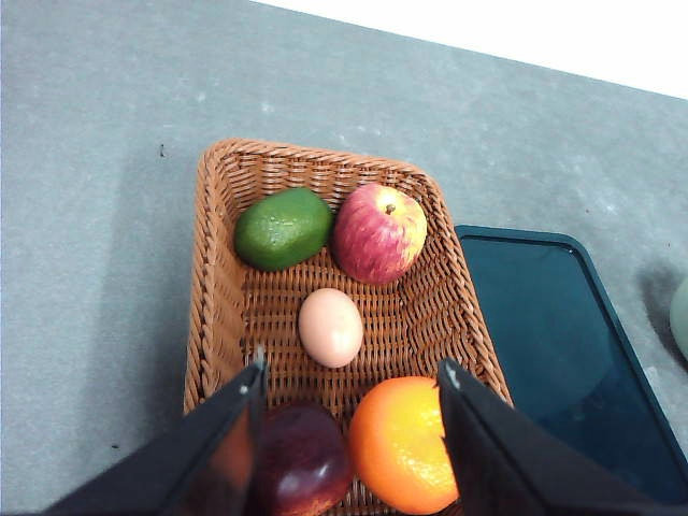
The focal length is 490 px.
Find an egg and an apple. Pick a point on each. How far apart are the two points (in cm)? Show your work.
Egg: pixel (330, 327), depth ≈ 32.7 cm
Apple: pixel (378, 231), depth ≈ 35.1 cm
Offset across the image ≈ 7.4 cm
Depth offset = 35.1 - 32.7 = 2.4 cm
Straight-line distance = √(offset across the image² + depth offset²) = √(7.4² + 2.4²) = 7.8 cm
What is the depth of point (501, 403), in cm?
10.1
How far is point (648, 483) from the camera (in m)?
0.382
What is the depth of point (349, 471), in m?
0.264
